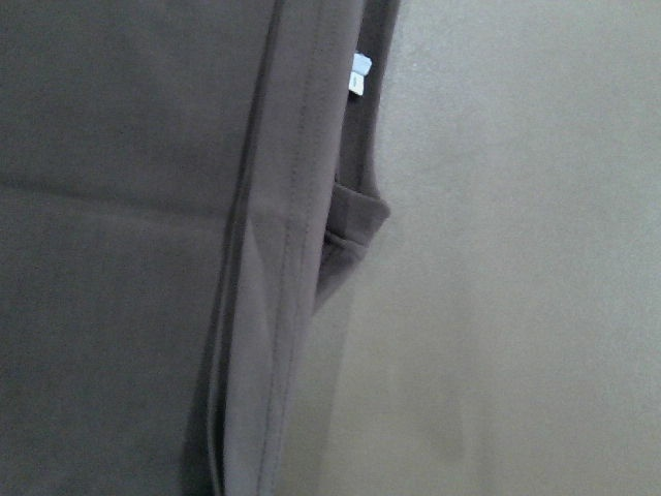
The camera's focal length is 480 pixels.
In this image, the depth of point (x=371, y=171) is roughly 19.0 cm.
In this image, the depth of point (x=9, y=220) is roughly 15.4 cm.
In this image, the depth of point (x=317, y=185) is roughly 17.9 cm.
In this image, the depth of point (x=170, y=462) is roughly 15.1 cm.
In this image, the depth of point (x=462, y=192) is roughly 20.0 cm.
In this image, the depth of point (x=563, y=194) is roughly 21.2 cm.
